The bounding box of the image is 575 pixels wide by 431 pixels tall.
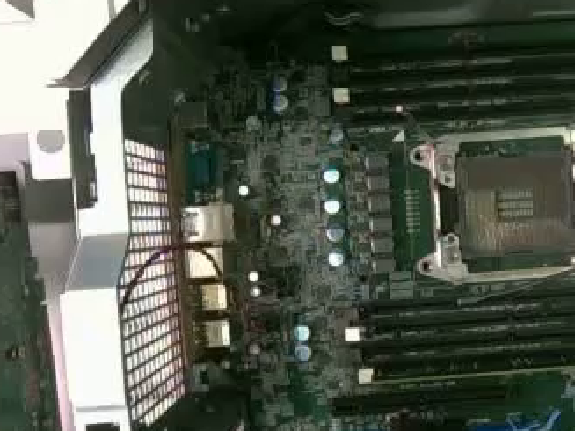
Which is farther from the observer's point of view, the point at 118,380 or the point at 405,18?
the point at 405,18

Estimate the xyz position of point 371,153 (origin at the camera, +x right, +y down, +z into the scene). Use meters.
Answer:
(0.042, -0.031, 0.345)

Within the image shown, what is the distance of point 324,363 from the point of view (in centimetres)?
35.1

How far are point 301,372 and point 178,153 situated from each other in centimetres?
12.4

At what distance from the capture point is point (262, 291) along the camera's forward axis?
35.2 cm

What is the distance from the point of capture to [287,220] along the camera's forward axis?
353mm

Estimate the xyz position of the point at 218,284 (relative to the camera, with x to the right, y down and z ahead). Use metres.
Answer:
(-0.032, 0.033, 0.341)

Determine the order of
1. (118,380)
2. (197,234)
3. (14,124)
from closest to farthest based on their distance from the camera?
1. (118,380)
2. (197,234)
3. (14,124)

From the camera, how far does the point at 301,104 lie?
13.89 inches

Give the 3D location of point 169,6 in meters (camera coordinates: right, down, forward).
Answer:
(-0.039, -0.070, 0.242)

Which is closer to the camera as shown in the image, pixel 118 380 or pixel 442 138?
pixel 118 380

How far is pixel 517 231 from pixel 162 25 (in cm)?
19.8

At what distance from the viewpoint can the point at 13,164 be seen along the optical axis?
13.74 inches

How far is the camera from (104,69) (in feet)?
0.744

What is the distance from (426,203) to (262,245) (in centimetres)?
8.5

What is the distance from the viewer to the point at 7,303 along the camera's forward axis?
32.6cm

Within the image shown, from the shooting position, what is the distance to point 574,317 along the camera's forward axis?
332 millimetres

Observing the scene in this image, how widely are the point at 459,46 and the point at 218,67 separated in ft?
0.399

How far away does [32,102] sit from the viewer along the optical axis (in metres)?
0.392

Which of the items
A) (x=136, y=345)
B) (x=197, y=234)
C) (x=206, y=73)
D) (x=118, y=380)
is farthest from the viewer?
(x=197, y=234)

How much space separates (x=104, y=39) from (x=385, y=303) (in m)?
0.189

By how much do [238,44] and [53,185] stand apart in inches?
4.63
